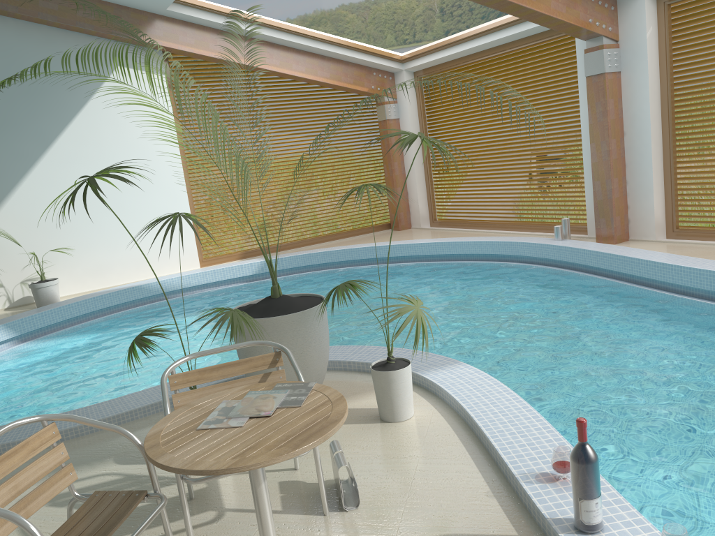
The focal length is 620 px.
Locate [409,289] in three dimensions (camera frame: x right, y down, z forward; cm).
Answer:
(70, 28, 829)

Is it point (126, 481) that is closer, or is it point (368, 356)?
point (126, 481)

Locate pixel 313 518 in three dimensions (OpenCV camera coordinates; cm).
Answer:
(-20, 113, 278)

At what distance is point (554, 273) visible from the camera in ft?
26.5

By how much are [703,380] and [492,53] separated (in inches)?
281

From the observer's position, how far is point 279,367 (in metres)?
3.06

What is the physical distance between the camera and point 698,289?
620 cm

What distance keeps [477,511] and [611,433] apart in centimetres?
146

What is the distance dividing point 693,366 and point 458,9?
45.7 feet

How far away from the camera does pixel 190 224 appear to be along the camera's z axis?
3.10m

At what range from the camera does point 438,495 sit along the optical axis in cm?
283

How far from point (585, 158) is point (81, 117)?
7551 millimetres

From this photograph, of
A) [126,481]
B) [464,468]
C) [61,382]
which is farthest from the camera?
[61,382]

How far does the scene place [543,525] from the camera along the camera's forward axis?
246 centimetres

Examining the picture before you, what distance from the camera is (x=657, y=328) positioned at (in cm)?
547

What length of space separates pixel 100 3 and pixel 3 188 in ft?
10.2

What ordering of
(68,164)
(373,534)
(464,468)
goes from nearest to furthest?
(373,534) < (464,468) < (68,164)

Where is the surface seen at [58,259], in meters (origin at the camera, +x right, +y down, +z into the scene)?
(-4.63, -0.14, 9.59)

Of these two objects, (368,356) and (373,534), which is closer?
(373,534)

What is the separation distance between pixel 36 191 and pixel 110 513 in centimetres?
829

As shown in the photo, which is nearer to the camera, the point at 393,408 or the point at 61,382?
the point at 393,408

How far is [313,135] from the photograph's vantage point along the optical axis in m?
12.1

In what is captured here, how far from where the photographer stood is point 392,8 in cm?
1654
